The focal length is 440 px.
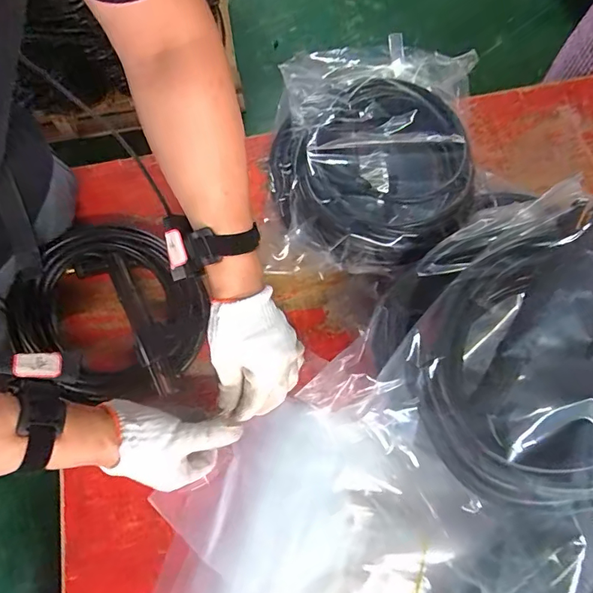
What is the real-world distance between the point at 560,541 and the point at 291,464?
0.927 ft

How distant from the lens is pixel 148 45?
374 mm

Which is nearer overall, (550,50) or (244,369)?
(244,369)

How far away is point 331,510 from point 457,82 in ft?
1.84

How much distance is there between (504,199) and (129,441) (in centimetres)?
52.5

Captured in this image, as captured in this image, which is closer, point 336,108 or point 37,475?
point 336,108

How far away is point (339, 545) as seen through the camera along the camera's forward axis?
1.626ft

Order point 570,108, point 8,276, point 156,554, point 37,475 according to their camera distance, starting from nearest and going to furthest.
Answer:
point 156,554 < point 8,276 < point 570,108 < point 37,475

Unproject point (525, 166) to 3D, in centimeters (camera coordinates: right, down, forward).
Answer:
(33.7, -19.1, 65.2)

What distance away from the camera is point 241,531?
19.72 inches

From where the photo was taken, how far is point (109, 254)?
0.55 metres

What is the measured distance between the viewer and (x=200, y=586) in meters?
0.48

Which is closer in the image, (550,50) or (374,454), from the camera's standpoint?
(374,454)

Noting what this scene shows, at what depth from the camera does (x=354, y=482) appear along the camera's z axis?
0.51 metres

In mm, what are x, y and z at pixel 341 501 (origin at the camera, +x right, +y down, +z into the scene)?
(52, 237, 513)

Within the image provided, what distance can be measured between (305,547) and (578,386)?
331 millimetres

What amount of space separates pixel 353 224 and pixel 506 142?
0.33 meters

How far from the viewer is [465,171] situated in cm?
53.7

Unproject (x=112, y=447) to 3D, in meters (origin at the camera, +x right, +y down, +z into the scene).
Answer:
(-0.171, 0.141, 0.414)

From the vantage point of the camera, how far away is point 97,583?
1.610 feet

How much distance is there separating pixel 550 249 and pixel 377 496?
0.32m

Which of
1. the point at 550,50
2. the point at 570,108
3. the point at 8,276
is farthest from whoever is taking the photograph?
the point at 550,50

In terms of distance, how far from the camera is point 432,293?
451mm
